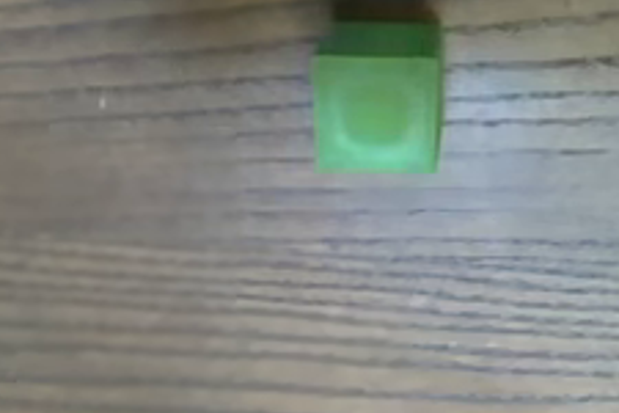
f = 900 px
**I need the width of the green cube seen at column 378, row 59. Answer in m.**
That'd be about 0.026 m.

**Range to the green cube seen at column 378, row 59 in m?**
Roughly 0.181 m.

